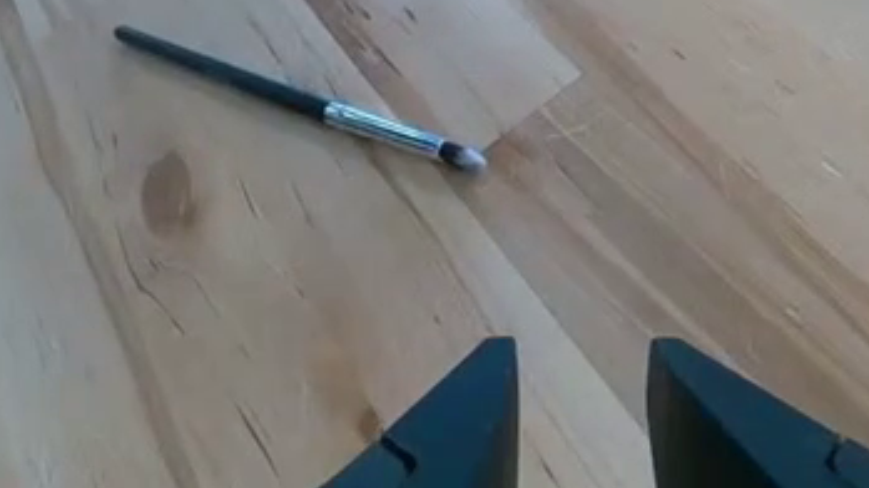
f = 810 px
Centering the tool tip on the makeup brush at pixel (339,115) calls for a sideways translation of 6 cm left.
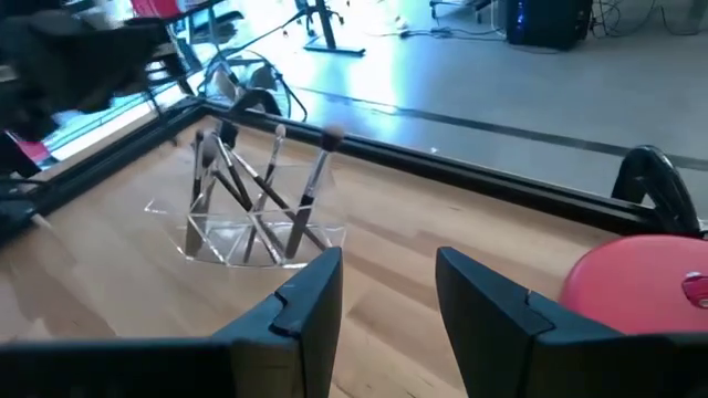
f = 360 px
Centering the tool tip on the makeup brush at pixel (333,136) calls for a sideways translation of 3 cm left.
